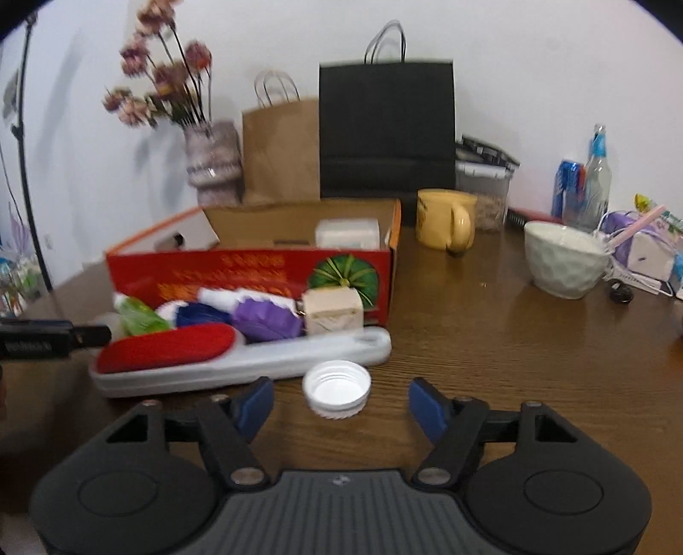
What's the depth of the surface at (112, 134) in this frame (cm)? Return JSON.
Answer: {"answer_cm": 74.1}
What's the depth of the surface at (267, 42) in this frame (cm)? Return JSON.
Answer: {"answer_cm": 53.9}
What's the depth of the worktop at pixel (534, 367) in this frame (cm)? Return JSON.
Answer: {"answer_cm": 21.7}
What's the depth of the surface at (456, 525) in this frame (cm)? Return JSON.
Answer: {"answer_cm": 4.1}
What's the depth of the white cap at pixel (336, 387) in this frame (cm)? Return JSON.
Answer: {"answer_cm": 19.2}
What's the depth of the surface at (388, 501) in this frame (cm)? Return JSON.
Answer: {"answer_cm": 4.9}
